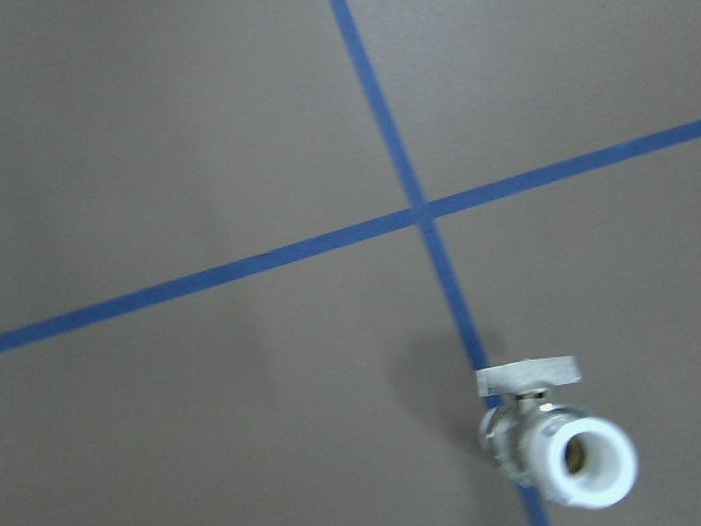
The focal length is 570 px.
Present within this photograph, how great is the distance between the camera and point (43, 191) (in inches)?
12.65

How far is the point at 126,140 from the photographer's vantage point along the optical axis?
1.072 ft

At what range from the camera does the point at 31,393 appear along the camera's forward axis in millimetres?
305

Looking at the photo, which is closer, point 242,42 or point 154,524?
point 154,524

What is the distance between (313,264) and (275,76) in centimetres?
11.5

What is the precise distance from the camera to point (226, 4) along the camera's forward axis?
0.340 metres

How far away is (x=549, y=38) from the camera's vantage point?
1.122 ft

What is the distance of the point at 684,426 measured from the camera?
1.022ft

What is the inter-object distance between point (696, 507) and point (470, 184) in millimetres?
212

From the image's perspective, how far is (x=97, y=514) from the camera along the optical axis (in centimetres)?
29.8

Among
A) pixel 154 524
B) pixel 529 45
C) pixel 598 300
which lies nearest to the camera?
pixel 154 524

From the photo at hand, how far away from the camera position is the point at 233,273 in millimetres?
317

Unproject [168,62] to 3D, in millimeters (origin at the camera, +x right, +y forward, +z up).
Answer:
(-108, 334, 119)

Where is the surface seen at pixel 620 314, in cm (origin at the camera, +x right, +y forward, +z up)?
(15.0, 32.0, -2.9)

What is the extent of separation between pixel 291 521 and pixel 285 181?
0.186m

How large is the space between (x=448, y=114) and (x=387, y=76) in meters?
0.043

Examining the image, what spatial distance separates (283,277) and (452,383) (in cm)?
11.0

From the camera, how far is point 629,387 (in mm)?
314

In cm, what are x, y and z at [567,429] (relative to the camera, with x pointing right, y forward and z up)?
(8.4, 22.3, -6.5)

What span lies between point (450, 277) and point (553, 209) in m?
0.071

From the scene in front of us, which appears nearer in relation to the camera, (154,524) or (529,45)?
(154,524)

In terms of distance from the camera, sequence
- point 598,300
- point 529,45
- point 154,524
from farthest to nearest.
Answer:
point 529,45, point 598,300, point 154,524
